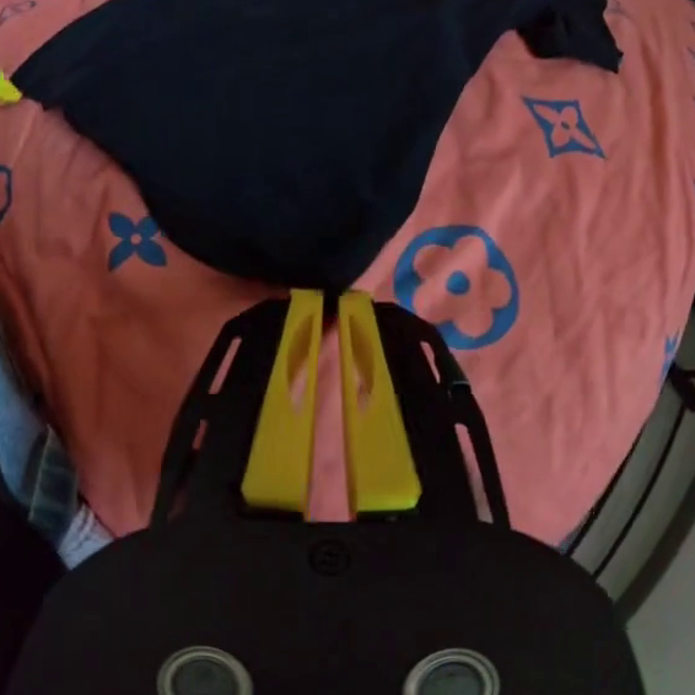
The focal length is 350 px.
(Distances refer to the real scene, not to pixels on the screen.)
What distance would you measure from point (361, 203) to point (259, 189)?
0.062 metres

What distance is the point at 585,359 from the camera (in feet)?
0.615

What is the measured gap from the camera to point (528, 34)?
0.667 feet

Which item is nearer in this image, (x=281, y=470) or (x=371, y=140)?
(x=281, y=470)

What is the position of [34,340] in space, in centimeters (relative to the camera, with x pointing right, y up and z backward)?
(-21.3, -0.5, -17.8)

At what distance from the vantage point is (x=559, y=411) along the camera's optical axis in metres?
0.186

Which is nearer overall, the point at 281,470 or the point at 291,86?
the point at 281,470

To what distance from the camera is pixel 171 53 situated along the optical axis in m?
0.180

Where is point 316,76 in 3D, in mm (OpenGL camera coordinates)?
(-19, 181, -185)

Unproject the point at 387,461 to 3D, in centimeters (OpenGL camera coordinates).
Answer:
(0.8, -2.4, -7.0)

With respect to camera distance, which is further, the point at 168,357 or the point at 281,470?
the point at 168,357

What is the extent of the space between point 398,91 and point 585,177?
0.485 feet

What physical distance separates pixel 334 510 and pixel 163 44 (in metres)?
0.354

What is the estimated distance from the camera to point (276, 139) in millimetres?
186

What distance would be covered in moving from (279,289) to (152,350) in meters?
0.083

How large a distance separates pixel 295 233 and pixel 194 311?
7.3cm

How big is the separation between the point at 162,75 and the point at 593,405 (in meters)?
0.380

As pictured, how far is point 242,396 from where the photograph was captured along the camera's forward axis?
3.14 inches

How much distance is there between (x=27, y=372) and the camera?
17.4 centimetres

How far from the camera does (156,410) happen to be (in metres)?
0.181

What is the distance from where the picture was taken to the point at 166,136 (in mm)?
183
